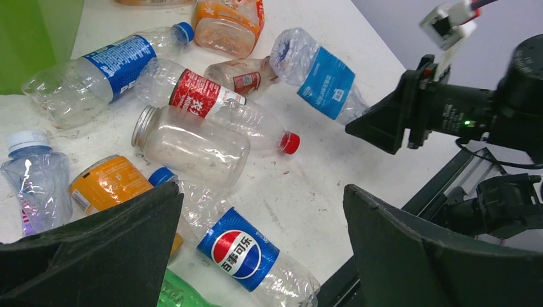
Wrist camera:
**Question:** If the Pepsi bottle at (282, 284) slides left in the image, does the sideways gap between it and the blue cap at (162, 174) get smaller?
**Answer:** yes

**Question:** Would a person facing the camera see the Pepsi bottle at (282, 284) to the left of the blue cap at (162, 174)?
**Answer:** yes

